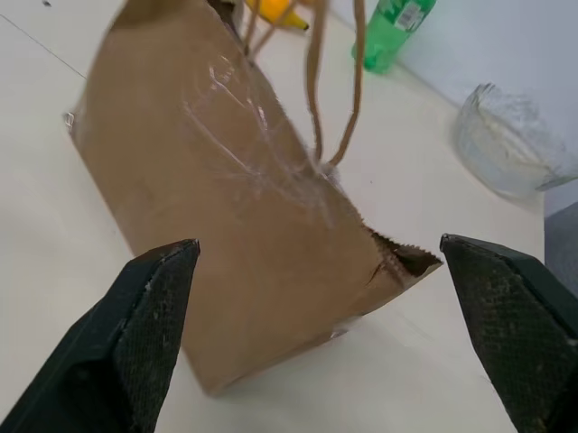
Operator: distance from camera to point column 153, row 396 in cm? No need to be exact.
Robot: 7
Operator: How much distance separates the camera from point column 221, row 197 in cm? No need to be exact.
Robot: 17
Operator: Say the depth of point column 176, row 169. In cm, please. No need to be exact.
Robot: 18
Operator: Tell me the distance from the viewpoint to point column 145, row 379. In cm, please. No need to be exact.
Robot: 7
